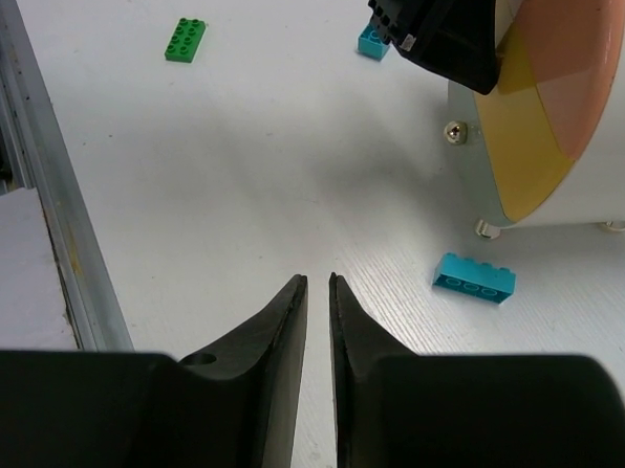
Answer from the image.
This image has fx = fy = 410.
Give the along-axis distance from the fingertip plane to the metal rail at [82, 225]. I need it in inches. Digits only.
7.3
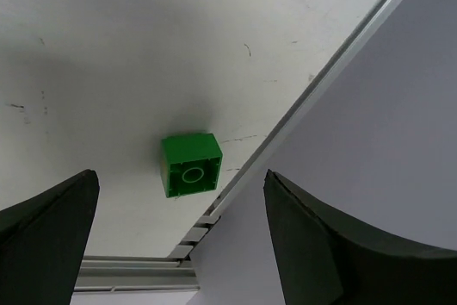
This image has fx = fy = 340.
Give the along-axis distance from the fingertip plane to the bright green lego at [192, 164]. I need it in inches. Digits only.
1.1
